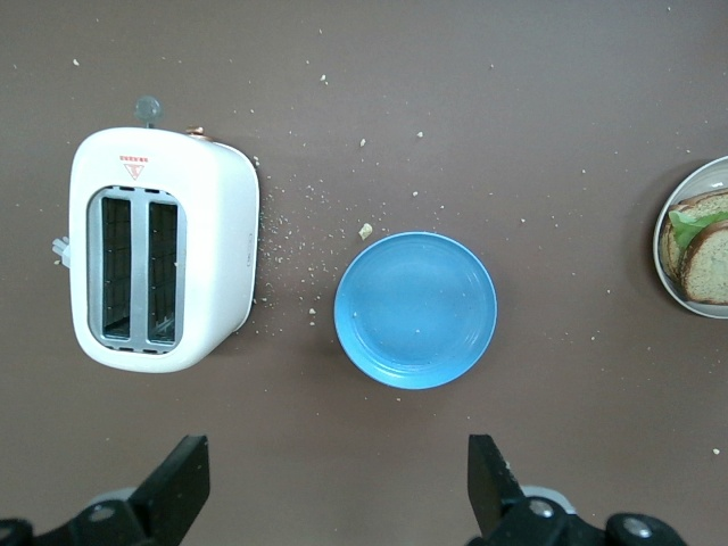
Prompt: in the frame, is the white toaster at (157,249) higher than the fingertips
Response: Yes.

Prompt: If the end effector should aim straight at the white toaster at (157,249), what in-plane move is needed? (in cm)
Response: It needs 18.6 cm to the left and 6.7 cm up.

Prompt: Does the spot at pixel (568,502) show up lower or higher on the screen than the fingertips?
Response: In the picture, the spot at pixel (568,502) appears lower than the fingertips.

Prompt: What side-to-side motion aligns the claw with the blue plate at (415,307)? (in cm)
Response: Roughly 7.1 cm to the right.

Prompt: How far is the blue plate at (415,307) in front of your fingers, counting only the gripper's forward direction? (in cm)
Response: 39.7 cm forward.

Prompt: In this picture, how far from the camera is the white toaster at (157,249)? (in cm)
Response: I'd estimate 40.8 cm.

